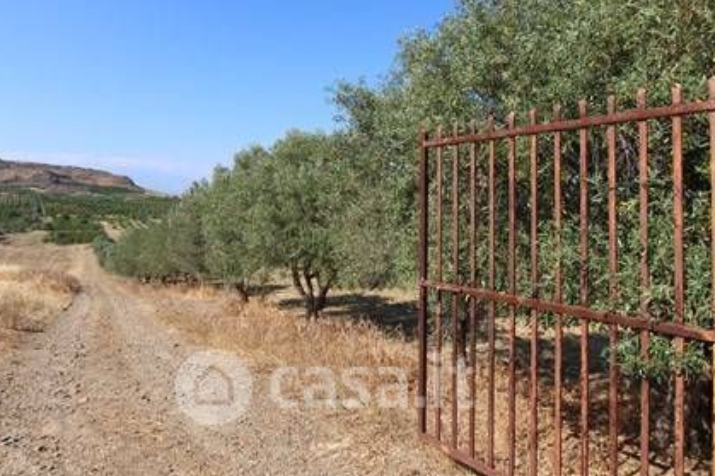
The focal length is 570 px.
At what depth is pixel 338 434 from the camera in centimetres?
599

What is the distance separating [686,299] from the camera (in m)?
3.68

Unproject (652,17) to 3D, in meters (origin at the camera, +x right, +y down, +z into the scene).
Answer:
(2.25, -1.69, 4.37)

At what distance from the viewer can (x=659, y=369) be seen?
3767 millimetres

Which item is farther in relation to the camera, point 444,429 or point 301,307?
point 301,307

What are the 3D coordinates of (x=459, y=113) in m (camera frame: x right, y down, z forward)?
(1.17, -1.45, 6.55)

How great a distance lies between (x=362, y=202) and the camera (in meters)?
10.8

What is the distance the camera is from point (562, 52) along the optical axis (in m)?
5.11

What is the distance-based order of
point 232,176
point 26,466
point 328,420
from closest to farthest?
point 26,466
point 328,420
point 232,176

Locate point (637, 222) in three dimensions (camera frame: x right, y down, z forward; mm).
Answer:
(1958, -116, 4105)

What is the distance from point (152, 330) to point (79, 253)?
185 feet

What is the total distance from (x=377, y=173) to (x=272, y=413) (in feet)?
15.6

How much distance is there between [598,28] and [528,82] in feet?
2.81

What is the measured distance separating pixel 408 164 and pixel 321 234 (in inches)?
299

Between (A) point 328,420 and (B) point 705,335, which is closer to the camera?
(B) point 705,335

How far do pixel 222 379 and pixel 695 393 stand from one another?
5.80m

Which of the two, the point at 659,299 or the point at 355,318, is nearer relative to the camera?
the point at 659,299

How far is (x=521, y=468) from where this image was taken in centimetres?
518

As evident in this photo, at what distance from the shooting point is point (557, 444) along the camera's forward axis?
4065mm

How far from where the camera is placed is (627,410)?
705cm

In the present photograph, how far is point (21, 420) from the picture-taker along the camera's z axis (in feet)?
21.7

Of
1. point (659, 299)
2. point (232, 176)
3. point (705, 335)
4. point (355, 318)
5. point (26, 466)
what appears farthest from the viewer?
point (232, 176)

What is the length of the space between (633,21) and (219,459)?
5295 millimetres
